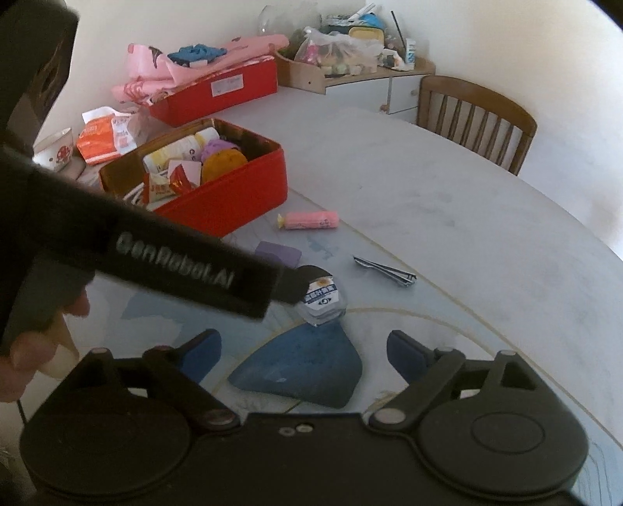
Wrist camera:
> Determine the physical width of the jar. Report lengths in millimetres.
37
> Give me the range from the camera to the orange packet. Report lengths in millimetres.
411
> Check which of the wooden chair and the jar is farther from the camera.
wooden chair
